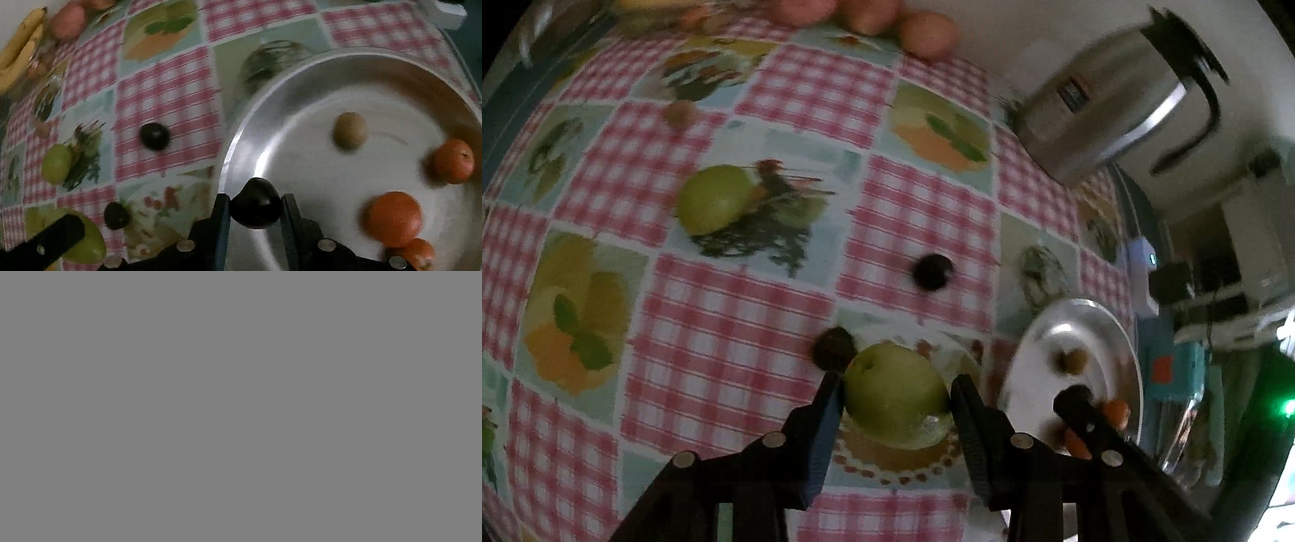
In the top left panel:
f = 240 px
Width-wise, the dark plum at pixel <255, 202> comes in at 0.9 inches.
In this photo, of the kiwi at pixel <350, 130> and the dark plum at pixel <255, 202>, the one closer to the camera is the dark plum.
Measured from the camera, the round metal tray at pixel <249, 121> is 6.6 inches away.
